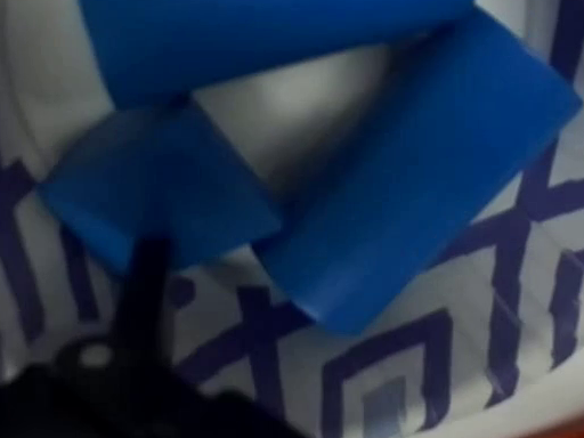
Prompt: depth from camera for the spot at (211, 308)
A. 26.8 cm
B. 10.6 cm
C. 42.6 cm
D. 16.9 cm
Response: D. 16.9 cm

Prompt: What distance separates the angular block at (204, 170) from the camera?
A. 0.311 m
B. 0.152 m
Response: B. 0.152 m

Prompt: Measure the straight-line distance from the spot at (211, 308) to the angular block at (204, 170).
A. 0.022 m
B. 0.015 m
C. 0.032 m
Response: C. 0.032 m

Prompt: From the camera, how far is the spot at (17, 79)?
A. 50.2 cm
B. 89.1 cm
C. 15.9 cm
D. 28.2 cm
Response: C. 15.9 cm

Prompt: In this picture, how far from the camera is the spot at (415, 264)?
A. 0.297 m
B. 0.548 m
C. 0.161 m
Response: C. 0.161 m

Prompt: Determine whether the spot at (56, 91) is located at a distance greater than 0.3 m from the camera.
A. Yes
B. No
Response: B. No

